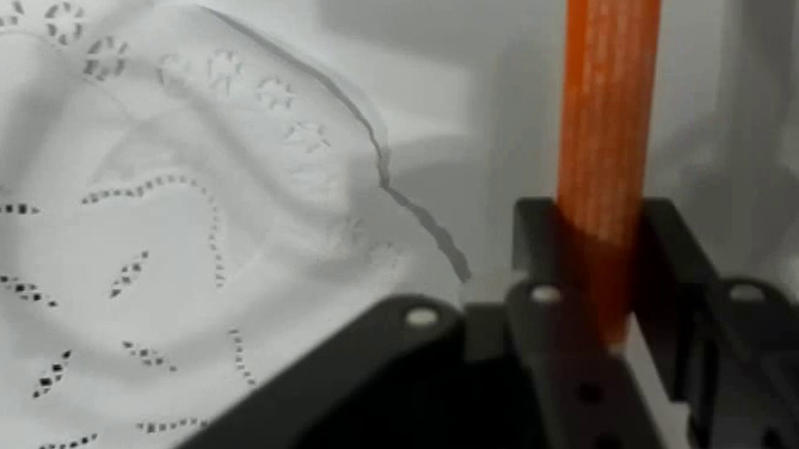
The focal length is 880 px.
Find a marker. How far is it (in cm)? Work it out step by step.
Pixel: (614, 51)
Edge pixels: (563, 57), (656, 64)
Size in the image = √((656 - 563)² + (64 - 57)²) = 93 px
True size ≈ 1.6 cm
Depth = focal length × true size / size in the image = 880 × 1.6 / 93 = 15.1 cm
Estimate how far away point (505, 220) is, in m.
0.279
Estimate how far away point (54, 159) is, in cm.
26.5
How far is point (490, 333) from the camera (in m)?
0.127
